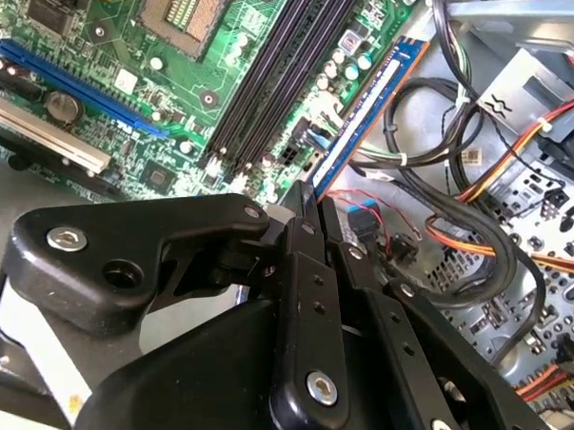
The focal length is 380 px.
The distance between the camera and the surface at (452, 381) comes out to 9.0 cm.
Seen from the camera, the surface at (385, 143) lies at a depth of 27.6 cm.
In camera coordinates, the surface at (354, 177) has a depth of 28.8 cm.
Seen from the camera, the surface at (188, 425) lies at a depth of 5.3 cm.
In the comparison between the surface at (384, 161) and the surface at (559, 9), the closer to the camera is the surface at (559, 9).
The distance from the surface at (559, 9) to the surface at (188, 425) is 16.4 cm.
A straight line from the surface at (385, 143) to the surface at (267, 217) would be 18.4 cm long.
